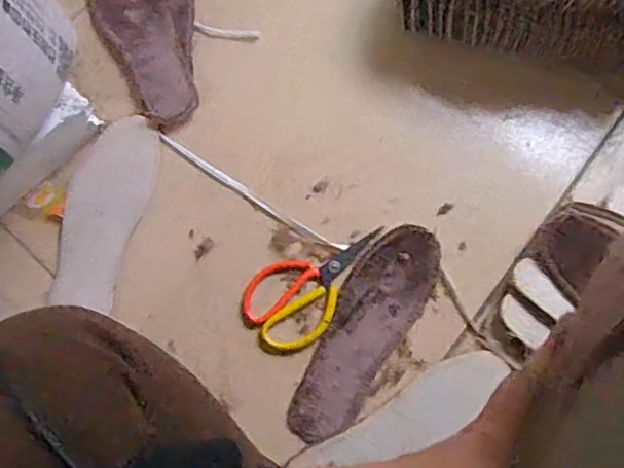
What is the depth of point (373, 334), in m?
0.61
